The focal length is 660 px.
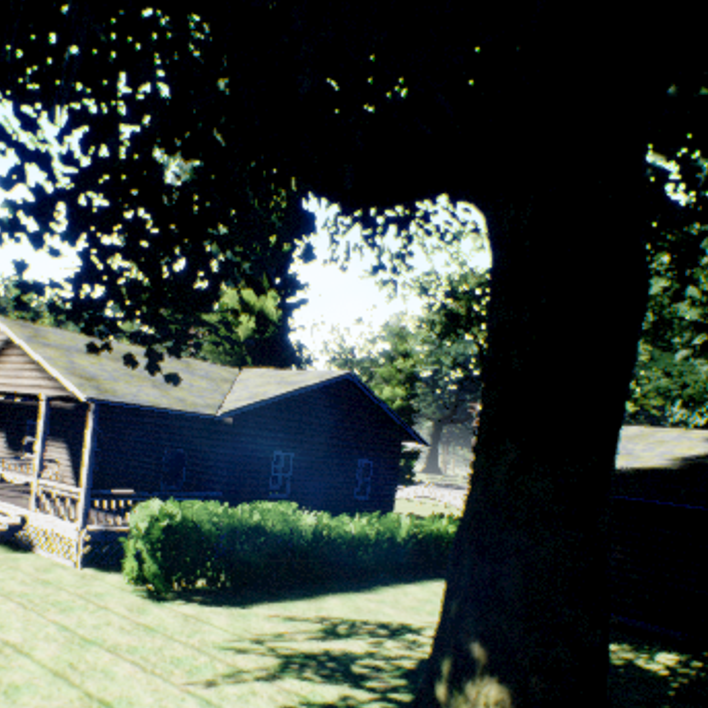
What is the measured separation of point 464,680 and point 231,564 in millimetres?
11653

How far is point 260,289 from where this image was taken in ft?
128

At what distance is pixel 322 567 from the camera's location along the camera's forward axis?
60.5ft

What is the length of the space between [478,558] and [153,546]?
32.9 ft

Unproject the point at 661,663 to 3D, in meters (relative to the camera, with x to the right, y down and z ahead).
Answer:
(6.80, 6.98, 14.67)

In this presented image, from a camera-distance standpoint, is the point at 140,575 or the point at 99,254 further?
the point at 140,575

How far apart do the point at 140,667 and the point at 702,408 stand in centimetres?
5764

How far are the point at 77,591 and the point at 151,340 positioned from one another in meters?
8.75

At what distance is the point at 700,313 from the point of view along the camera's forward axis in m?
30.6

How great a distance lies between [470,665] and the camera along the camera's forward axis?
6037 millimetres

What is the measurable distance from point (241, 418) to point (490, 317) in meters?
14.6

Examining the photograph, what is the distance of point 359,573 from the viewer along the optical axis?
2059cm

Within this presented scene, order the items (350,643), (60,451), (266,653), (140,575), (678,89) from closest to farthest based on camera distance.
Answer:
(678,89)
(266,653)
(350,643)
(140,575)
(60,451)

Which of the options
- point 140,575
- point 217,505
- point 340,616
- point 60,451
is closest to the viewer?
point 140,575

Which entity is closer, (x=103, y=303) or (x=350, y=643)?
(x=103, y=303)

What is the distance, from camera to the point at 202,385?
861 inches

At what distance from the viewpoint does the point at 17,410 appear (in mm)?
28590

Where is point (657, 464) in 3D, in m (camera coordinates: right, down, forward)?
(8.67, 3.37, 19.98)

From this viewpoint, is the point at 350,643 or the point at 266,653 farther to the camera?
the point at 350,643

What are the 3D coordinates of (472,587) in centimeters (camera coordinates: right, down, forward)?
(112, 228, 624)

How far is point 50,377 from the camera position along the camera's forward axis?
17.9m

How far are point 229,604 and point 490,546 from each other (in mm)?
10175

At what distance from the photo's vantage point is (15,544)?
17.8 metres
